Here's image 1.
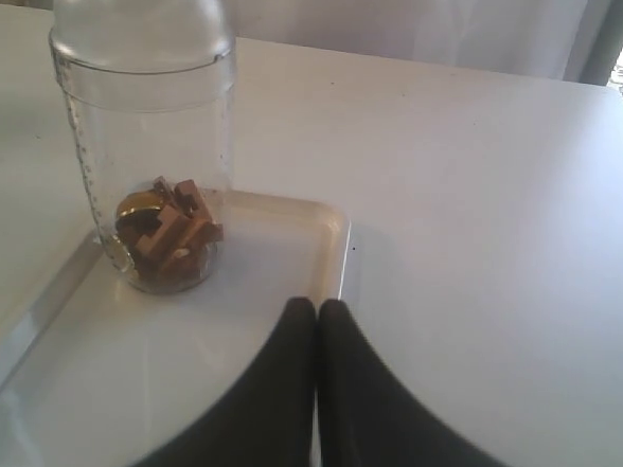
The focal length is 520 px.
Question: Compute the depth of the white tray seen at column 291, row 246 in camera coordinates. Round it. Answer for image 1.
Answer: 39 cm

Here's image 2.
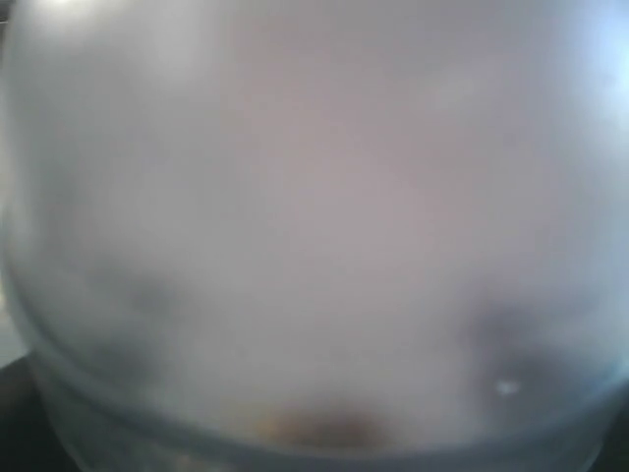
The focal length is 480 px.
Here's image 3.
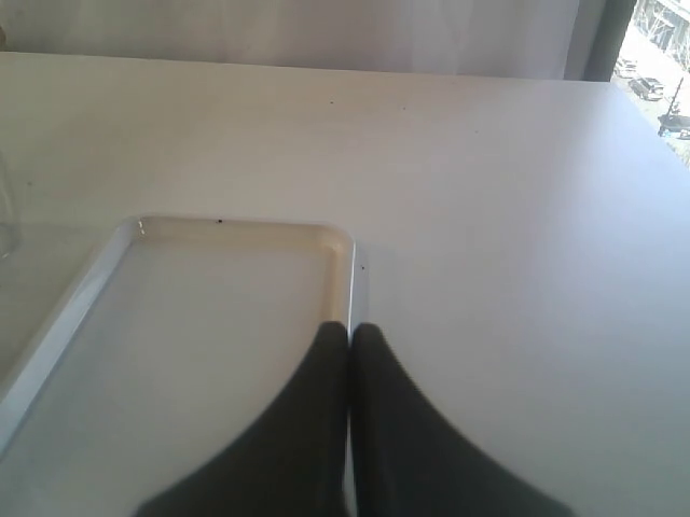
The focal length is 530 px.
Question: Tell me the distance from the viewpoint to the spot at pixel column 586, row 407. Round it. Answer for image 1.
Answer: 30 cm

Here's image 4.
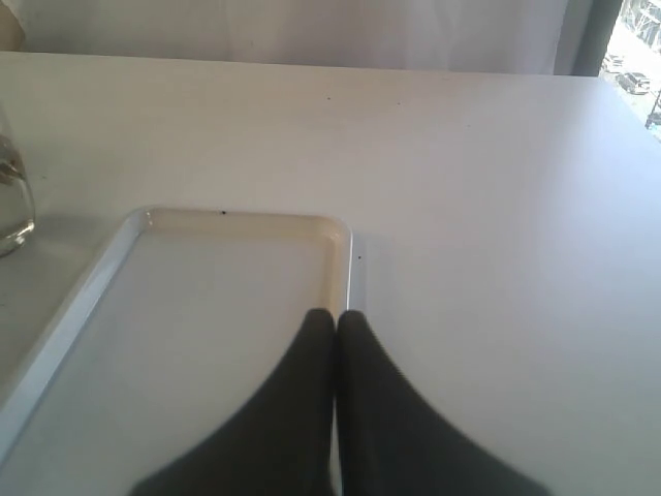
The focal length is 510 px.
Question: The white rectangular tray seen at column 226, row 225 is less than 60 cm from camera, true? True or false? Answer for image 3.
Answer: True

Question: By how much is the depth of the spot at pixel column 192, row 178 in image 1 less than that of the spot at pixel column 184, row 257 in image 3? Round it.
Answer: 12 cm

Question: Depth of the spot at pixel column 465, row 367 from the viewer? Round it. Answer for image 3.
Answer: 32 cm

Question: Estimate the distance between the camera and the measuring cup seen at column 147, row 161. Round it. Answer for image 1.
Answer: 26 cm

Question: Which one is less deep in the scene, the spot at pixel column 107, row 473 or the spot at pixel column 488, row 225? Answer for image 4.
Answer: The spot at pixel column 107, row 473

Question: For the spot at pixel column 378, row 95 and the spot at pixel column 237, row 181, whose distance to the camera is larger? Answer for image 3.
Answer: The spot at pixel column 378, row 95

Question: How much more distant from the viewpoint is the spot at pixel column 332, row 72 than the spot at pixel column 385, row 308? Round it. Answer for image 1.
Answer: 32 cm

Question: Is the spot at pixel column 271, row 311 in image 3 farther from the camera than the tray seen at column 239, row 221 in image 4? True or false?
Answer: False

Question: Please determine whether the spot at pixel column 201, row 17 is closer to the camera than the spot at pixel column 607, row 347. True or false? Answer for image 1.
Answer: True

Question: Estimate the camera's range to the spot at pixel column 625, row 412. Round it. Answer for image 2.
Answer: 7 cm

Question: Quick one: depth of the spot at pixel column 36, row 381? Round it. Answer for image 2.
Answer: 8 cm

